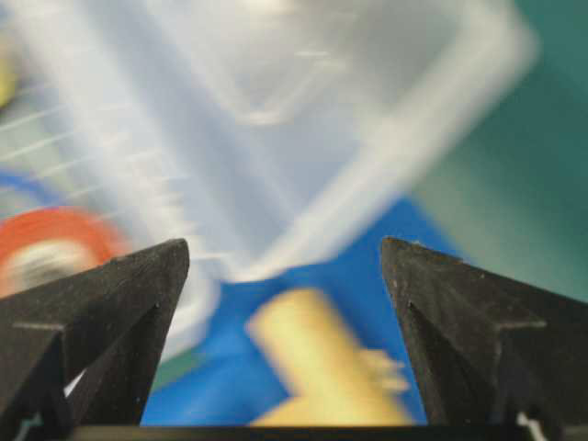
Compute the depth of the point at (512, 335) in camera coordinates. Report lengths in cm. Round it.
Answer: Depth: 9 cm.
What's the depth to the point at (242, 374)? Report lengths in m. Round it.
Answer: I'd say 0.35 m.
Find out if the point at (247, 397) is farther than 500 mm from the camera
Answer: No
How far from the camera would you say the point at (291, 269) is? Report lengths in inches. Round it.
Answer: The depth is 15 in.
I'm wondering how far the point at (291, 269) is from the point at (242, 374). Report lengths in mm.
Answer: I get 73 mm.
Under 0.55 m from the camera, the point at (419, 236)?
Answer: Yes
